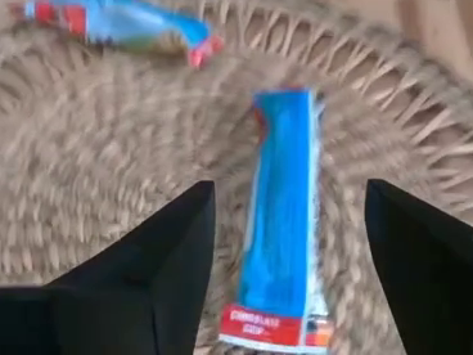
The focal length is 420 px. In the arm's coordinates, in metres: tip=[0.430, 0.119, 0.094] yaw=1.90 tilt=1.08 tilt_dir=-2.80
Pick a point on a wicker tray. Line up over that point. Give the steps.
Wicker tray: at (40, 143)
Where the gripper would land: (281, 291)
Gap right in the image ≈ -0.125 m
Gap up in the image ≈ 0.082 m
Image right, in the arm's axes = (cos(yaw), sin(yaw)) = (cos(1.90), sin(1.90)) = (-0.323, 0.946)
Image up, in the arm's axes = (-sin(yaw), cos(yaw)) = (-0.946, -0.323)
Move = gap right × image right + gap up × image up = -0.125 × (-0.323, 0.946) + 0.082 × (-0.946, -0.323) = (-0.037, -0.145) m
Target = tip + move = (0.430, 0.119) + (-0.037, -0.145) = (0.393, -0.026) m
Distance to move = √((-0.037)² + (-0.145)²) = 0.150 m
Lined up before the move (within 0.02 m)? 0.150 ≥ 0.02, so no
